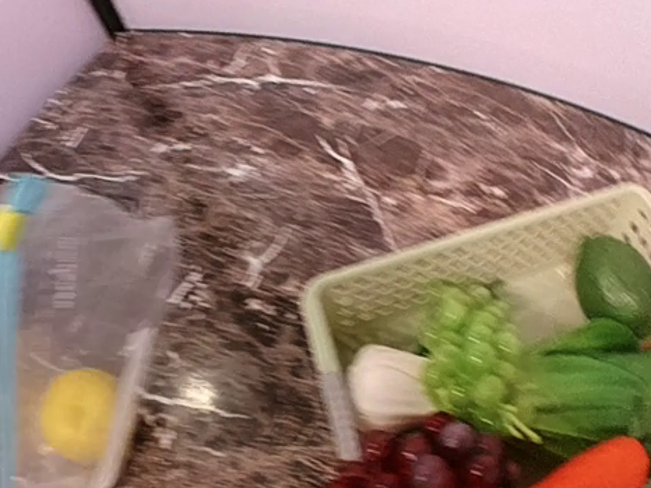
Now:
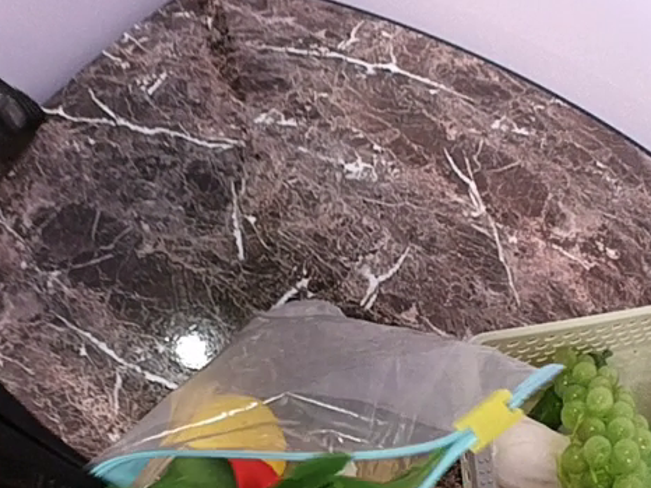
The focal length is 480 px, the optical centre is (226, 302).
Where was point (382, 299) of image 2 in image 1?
[265, 277]
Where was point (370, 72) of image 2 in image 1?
[256, 87]
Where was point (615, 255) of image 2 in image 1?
[502, 193]
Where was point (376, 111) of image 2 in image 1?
[258, 119]
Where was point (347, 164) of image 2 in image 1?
[231, 170]
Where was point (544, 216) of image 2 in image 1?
[420, 172]
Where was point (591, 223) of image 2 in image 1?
[473, 169]
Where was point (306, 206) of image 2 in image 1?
[196, 212]
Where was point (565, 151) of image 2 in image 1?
[441, 111]
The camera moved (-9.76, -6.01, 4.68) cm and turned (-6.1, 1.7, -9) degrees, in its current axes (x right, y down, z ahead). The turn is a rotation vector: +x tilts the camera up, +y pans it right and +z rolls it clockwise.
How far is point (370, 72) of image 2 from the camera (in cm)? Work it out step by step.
Match in image 1: (256, 87)
Lens distortion: too large to triangulate
Depth ≈ 47.8 cm
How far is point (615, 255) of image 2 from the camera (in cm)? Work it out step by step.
Match in image 1: (502, 193)
Lens distortion: too large to triangulate
Depth ≈ 34.3 cm
